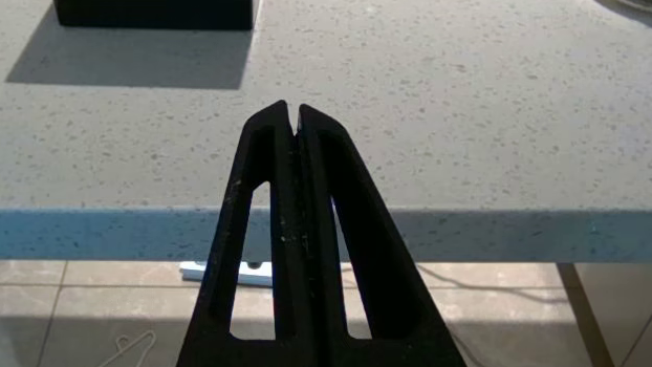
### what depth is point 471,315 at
approximately 1.501 m

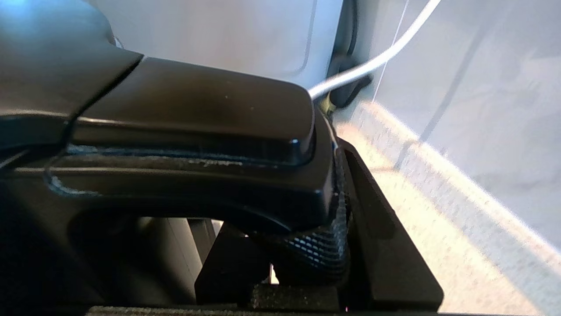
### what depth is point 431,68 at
approximately 0.315 m

